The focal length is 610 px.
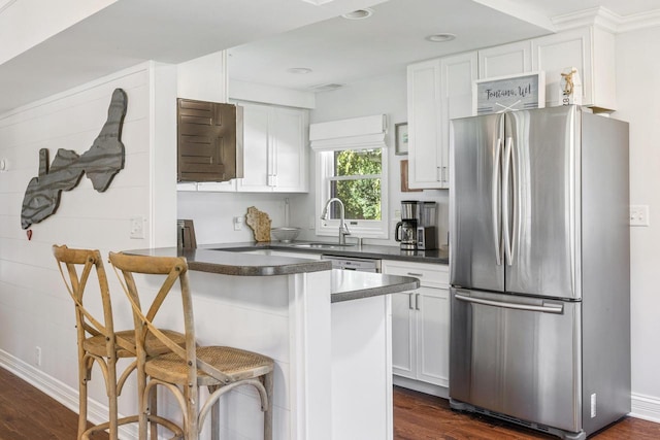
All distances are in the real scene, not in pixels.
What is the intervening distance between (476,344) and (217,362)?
6.15 feet

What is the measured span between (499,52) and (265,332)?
2.56 meters

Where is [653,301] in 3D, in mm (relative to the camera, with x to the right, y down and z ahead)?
(1882, 474, 3576)

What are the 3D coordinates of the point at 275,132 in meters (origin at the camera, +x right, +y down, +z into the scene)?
(-0.49, -0.79, 5.53)

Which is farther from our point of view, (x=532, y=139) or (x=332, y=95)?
(x=332, y=95)

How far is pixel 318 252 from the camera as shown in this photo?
183 inches

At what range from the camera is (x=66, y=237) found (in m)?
3.93

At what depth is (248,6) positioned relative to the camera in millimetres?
2393

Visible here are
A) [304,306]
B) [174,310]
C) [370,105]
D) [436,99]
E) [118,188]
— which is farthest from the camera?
[370,105]

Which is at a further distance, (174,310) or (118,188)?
(118,188)

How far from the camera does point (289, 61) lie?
450cm

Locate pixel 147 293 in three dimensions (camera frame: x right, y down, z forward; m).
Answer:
(-0.91, 0.37, 3.09)

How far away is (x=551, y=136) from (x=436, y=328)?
1.44 meters

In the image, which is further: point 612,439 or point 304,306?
point 612,439

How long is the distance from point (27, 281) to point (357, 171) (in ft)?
9.12

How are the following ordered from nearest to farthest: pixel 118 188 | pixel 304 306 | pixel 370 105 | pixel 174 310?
pixel 304 306 < pixel 174 310 < pixel 118 188 < pixel 370 105

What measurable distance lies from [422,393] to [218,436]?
6.34ft

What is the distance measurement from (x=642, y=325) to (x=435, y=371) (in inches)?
50.0

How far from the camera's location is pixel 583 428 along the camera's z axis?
323cm

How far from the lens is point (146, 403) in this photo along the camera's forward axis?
2262mm

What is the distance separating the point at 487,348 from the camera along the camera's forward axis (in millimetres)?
3520

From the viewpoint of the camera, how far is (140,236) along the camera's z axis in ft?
10.5

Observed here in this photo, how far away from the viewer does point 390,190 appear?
16.6 ft
